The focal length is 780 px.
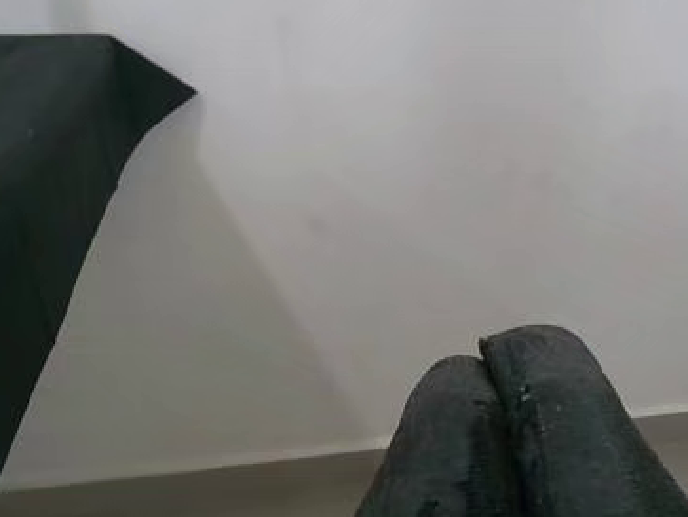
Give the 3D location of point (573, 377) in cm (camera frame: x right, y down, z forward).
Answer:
(2.3, 1.2, 7.6)

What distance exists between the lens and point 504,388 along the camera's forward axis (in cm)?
7.8

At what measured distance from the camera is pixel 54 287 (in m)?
0.552

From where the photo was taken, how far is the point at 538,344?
8.4 cm

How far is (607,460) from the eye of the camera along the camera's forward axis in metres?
0.064

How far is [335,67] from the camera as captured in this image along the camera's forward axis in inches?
34.72

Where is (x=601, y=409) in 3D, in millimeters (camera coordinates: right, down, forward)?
(24, 14, 71)

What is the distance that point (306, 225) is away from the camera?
98.1cm

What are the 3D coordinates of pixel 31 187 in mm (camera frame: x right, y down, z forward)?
(-204, -46, 542)

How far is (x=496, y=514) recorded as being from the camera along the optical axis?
63 millimetres

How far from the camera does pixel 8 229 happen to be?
49.3cm

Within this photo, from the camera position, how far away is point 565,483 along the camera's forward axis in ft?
0.205

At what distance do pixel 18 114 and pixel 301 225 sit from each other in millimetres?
414
